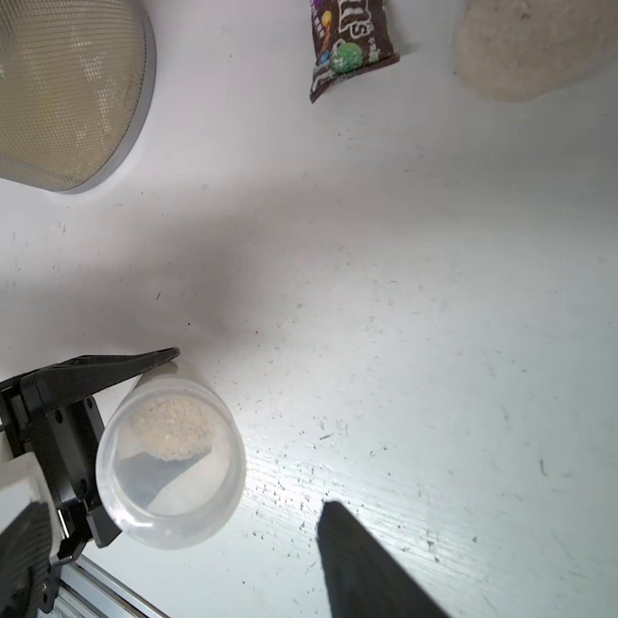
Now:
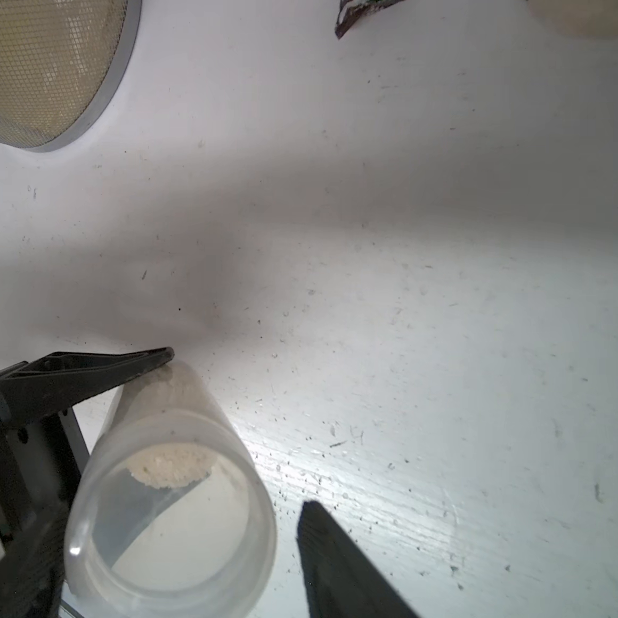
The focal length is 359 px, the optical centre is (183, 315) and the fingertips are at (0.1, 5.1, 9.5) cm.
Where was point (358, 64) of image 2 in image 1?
[329, 122]
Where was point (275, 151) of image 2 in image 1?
[266, 189]
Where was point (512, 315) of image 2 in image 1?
[463, 319]
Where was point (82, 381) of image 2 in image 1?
[105, 372]
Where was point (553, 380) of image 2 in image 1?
[499, 373]
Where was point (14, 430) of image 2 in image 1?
[52, 410]
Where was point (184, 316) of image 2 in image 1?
[193, 328]
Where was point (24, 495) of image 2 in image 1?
[60, 464]
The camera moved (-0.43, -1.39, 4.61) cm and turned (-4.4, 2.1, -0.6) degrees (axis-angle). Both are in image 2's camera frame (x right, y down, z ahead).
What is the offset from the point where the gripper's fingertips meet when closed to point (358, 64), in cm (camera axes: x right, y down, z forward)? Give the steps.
Same point in image 1: (329, 122)
Lens distortion: small
With the camera's turn undone = (329, 122) rotated by (4.4, -2.1, 0.6) degrees = (322, 90)
Parallax in x = 322 - 358 = -36 px
Pixels from centre = 322 - 183 = 139 px
Depth = (focal length · move right - pixels from centre · move ahead) / parallax = (359 · (-0.43) - 139 · 4.61) / (-36) = (-154.37 - 640.79) / (-36) = -795.16 / (-36) = 22.1 cm
Right of the camera ≈ 10.8 cm
Down from the camera ≈ -14.4 cm
From the fingertips = (right, down, depth) - fingertips = (10.8, -14.4, 22.1) - (0.1, 5.1, 9.5) = (10.7, -19.5, 12.6) cm
Would the fingertips close on that exact spot? no
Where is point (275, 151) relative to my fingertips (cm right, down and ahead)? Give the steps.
Same point in image 1: (266, 189)
Lens distortion: small
With the camera's turn undone = (266, 189) rotated by (4.4, -2.1, 0.6) degrees = (256, 159)
Parallax in x = 256 - 275 = -19 px
Pixels from centre = 256 - 183 = 73 px
Depth = (focal length · move right - pixels from centre · move ahead) / parallax = (359 · (-0.43) - 73 · 4.61) / (-19) = (-154.37 - 336.53) / (-19) = -490.9 / (-19) = 25.8 cm
Right of the camera ≈ 6.6 cm
Down from the camera ≈ -11.0 cm
From the fingertips = (right, down, depth) - fingertips = (6.6, -11.0, 25.8) - (0.1, 5.1, 9.5) = (6.5, -16.1, 16.3) cm
Would the fingertips close on that exact spot? no
